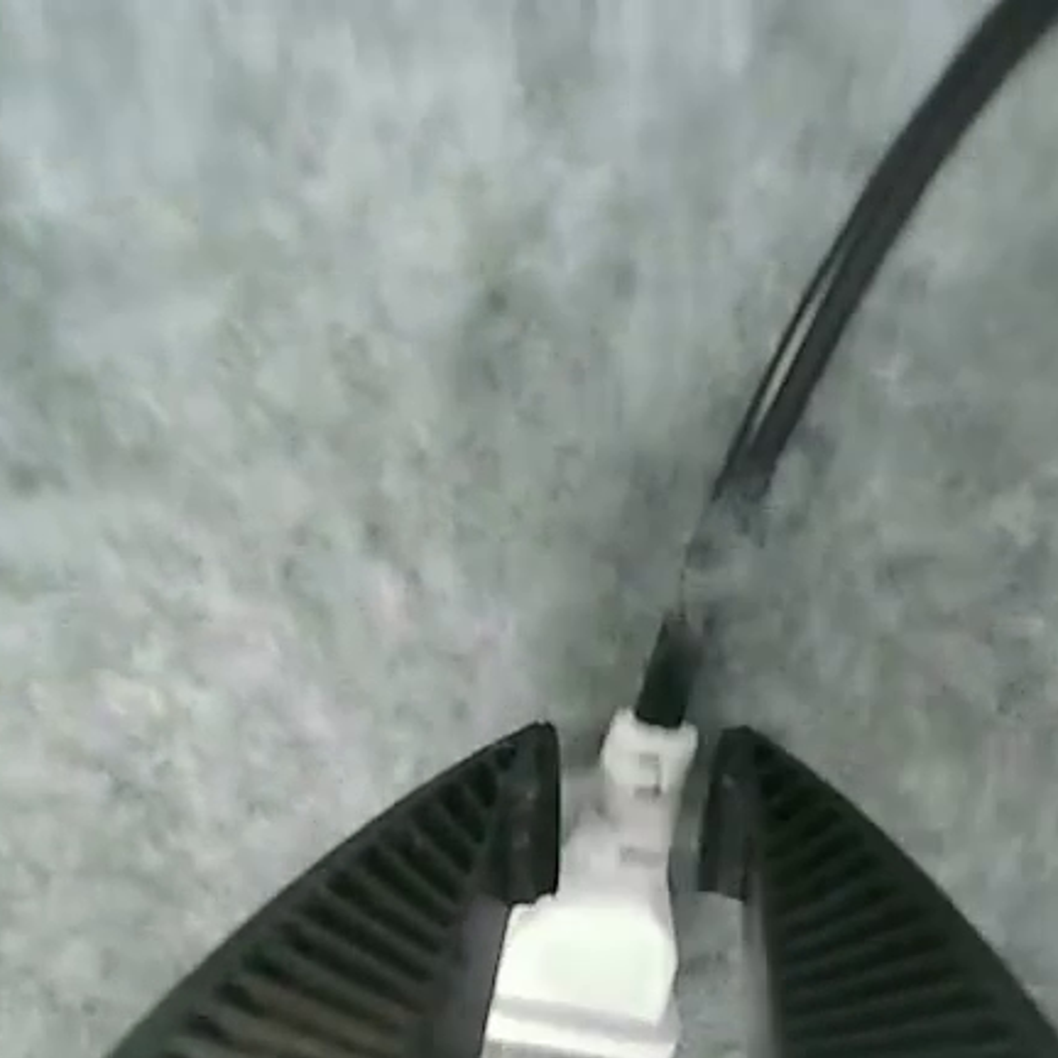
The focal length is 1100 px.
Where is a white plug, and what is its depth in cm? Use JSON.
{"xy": [589, 966], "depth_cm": 11.9}
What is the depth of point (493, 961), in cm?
10.7
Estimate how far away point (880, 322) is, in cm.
11.0
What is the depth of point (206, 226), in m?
0.106
